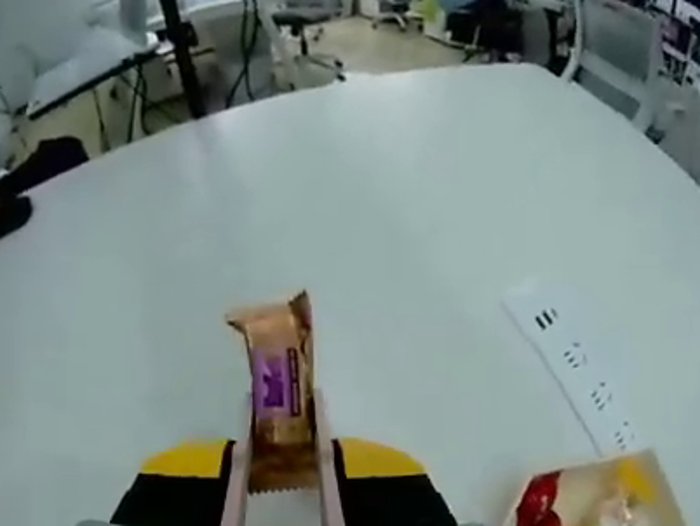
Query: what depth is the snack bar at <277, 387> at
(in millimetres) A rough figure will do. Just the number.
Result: 137
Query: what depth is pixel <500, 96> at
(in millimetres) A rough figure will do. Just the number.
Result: 569
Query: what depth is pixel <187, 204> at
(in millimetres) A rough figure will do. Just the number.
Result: 367
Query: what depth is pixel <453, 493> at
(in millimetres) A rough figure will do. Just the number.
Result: 197
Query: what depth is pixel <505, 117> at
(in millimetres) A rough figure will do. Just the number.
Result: 516
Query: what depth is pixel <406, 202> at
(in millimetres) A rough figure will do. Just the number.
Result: 370
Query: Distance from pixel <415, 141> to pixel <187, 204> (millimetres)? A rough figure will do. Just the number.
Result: 286
